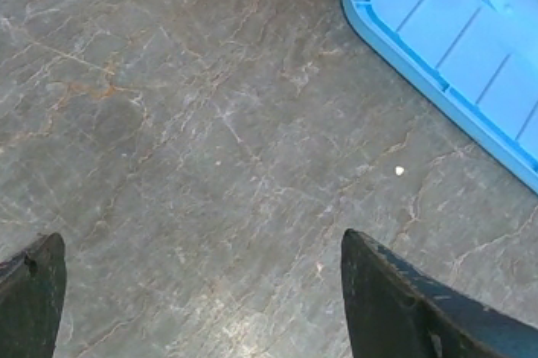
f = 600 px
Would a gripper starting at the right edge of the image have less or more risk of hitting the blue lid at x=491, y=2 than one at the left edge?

more

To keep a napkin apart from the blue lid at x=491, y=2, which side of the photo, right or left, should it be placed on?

left

